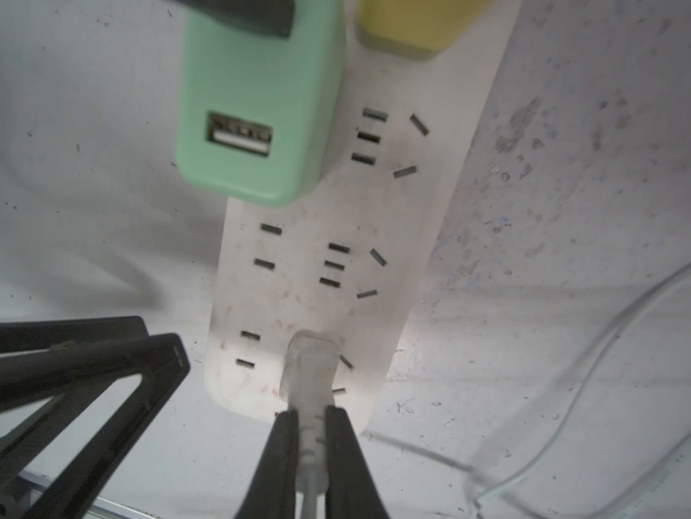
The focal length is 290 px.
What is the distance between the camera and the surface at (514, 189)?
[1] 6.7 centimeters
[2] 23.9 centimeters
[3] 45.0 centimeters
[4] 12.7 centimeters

4

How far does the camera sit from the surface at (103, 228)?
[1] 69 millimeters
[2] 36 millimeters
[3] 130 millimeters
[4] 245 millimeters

3

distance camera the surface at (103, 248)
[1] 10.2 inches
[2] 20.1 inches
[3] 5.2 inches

3

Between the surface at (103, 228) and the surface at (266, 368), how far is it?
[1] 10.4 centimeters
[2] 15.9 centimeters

1

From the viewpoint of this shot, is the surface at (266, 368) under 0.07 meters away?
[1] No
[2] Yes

1

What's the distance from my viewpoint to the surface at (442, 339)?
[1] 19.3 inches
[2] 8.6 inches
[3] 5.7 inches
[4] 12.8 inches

3

